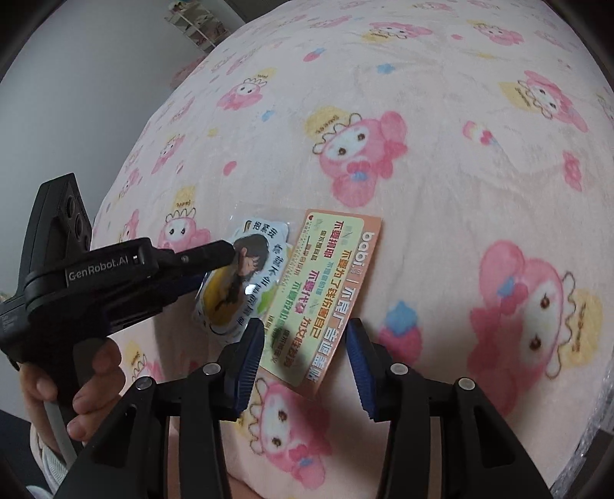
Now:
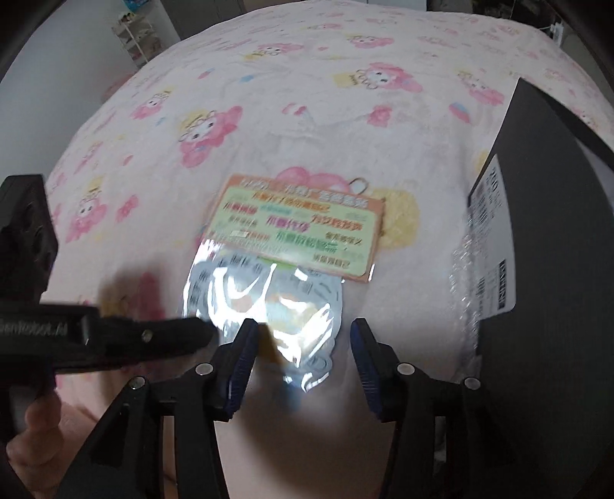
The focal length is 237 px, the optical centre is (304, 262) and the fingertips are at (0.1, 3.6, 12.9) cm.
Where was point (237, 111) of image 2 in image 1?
[397, 120]
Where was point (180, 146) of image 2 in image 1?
[318, 163]
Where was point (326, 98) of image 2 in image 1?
[510, 123]
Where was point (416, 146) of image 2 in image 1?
[605, 229]
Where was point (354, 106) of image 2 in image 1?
[545, 147]
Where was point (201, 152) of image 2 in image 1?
[362, 183]
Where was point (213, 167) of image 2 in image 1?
[390, 214]
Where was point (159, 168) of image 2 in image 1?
[290, 193]
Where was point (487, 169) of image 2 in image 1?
out of view
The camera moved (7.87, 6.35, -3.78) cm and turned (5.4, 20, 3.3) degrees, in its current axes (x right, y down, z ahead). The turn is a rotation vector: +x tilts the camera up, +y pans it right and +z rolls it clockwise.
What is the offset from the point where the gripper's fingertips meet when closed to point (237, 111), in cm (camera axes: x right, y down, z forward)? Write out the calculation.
Same point in image 1: (397, 120)
Lens distortion: too large to triangulate
Estimated depth ≈ 20.6 cm
Right of the camera ≈ -7.0 cm
Down from the camera ≈ -15.9 cm
Offset = (right, down, depth) − fingertips = (-7.0, -15.9, 20.6) − (0.1, 3.6, 12.9) = (-7.1, -19.5, 7.7) cm
Between the fingers? no
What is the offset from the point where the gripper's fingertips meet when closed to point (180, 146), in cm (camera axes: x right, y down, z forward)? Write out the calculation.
Same point in image 1: (318, 163)
Lens distortion: too large to triangulate
Estimated depth ≈ 20.5 cm
Right of the camera ≈ -13.2 cm
Down from the camera ≈ -12.3 cm
Offset = (right, down, depth) − fingertips = (-13.2, -12.3, 20.5) − (0.1, 3.6, 12.9) = (-13.3, -15.9, 7.6) cm
Between the fingers? no
